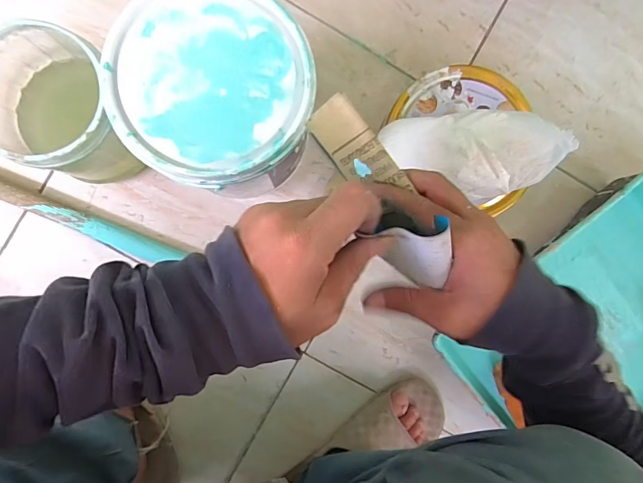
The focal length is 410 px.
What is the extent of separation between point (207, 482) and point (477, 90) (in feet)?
1.986

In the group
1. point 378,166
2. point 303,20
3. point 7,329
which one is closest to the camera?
point 7,329

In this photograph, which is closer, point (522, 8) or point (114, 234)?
point (114, 234)

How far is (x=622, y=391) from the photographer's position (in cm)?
27.7

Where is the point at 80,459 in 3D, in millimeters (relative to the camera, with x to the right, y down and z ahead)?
(-227, 205, 391)

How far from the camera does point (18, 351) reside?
6.65 inches

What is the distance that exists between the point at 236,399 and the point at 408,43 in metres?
0.533

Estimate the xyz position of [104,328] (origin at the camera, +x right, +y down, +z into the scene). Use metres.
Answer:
(-0.094, 0.038, 0.181)

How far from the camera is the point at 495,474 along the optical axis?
0.226 metres

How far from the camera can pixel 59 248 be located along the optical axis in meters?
0.532

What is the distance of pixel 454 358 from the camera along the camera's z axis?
1.695ft

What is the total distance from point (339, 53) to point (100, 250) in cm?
40.9

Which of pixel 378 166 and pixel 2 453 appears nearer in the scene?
pixel 378 166

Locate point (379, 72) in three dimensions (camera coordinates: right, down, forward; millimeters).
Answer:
(79, -232, 557)

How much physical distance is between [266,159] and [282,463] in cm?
41.1

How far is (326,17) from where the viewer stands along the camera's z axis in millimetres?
558

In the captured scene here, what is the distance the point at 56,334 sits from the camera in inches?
6.91

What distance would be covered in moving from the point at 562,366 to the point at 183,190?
0.462m

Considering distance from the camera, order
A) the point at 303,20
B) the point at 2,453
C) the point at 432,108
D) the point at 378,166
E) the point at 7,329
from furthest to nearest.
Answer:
1. the point at 303,20
2. the point at 432,108
3. the point at 2,453
4. the point at 378,166
5. the point at 7,329

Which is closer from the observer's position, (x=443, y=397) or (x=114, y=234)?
(x=114, y=234)

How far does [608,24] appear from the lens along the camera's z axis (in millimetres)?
580

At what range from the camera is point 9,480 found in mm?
323

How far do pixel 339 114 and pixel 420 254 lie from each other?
0.362 feet
